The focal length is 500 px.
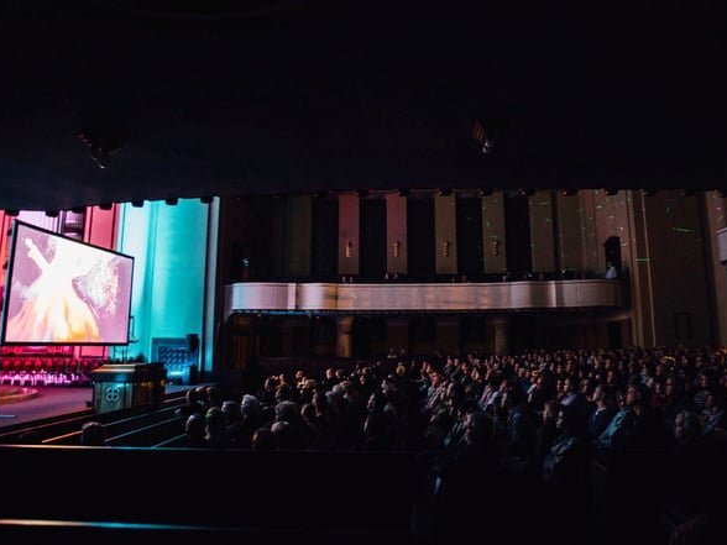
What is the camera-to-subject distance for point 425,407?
775 cm

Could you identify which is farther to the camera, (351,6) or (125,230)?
(125,230)

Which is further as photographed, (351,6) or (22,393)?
(22,393)

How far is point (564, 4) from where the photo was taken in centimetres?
262

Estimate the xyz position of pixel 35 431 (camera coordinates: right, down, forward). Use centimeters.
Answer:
(-323, 158, 516)

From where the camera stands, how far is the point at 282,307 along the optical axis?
19834 mm

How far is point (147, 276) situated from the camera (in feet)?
63.0

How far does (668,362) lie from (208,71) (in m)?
9.17

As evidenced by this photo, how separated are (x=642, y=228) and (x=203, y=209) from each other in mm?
16400

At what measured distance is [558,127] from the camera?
419 cm

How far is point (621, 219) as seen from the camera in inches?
756

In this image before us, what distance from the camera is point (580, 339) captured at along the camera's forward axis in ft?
77.7

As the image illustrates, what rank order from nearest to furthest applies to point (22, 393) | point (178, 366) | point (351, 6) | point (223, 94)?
point (351, 6), point (223, 94), point (22, 393), point (178, 366)

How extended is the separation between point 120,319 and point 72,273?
6.35 feet

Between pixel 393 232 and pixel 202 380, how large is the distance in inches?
480

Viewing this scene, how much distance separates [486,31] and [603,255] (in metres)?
20.8

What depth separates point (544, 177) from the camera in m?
5.39

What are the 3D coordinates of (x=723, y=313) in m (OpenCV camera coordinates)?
(12.19, 1.38, 16.04)

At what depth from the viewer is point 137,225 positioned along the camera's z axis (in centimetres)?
1922

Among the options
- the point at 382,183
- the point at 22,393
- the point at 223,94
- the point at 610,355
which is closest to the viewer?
the point at 223,94

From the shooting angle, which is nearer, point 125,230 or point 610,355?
point 610,355

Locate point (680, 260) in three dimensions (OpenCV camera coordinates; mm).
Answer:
(11184, -432, 16831)

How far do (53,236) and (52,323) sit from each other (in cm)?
133
